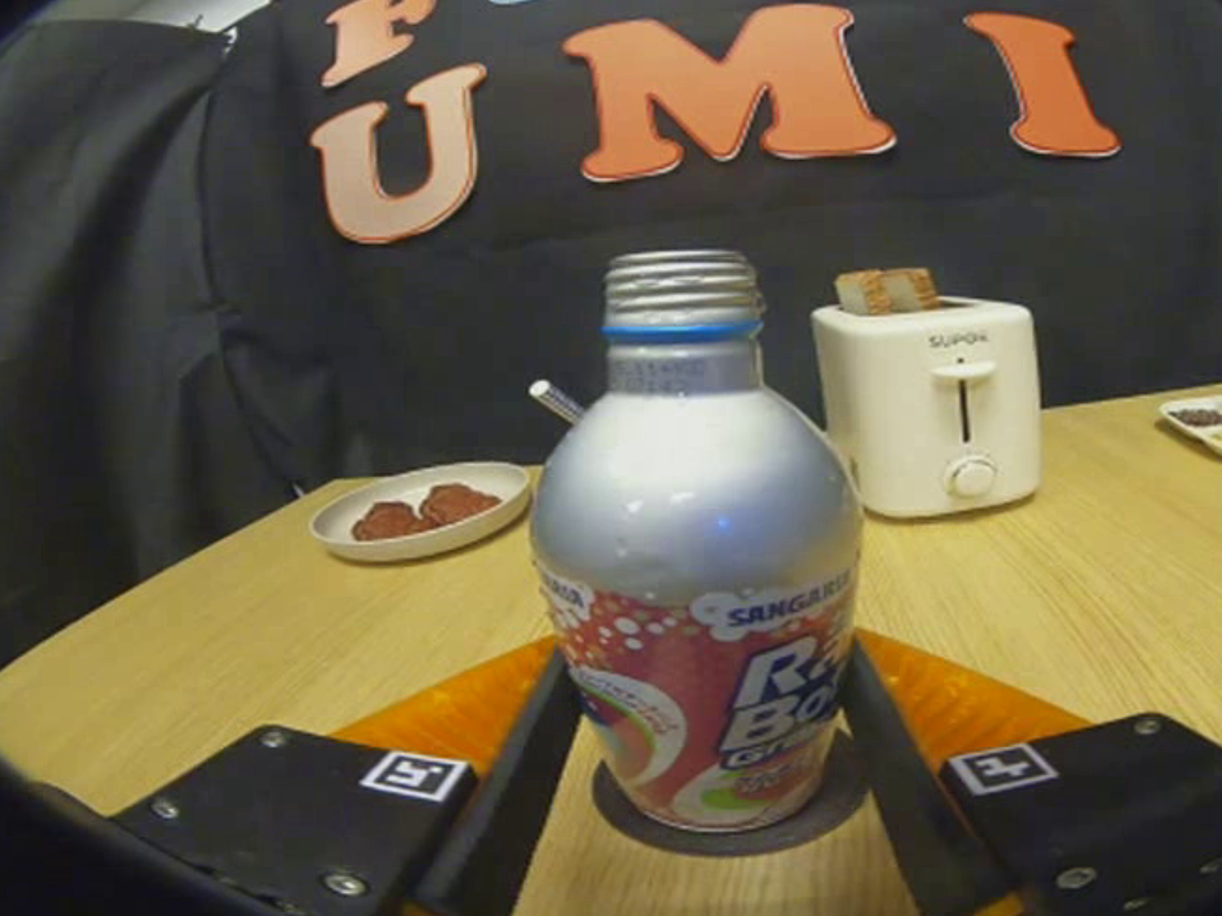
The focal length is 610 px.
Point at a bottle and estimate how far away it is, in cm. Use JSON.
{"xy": [695, 552], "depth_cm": 9.6}
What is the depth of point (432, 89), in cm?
73.9
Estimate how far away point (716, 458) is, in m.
0.10
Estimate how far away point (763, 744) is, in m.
0.12
